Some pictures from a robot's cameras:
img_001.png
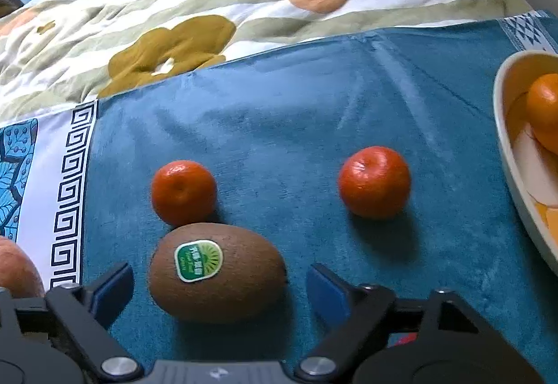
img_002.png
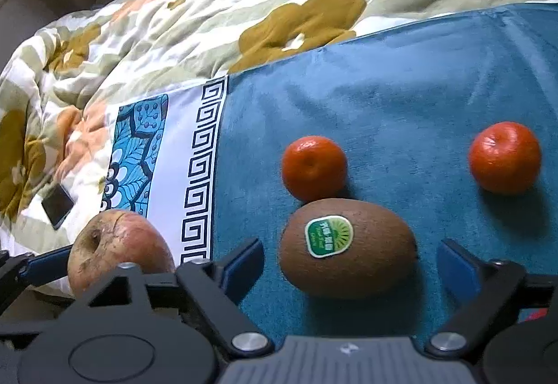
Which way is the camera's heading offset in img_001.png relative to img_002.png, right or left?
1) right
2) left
1)
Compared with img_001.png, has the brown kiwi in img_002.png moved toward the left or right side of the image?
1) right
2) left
1)
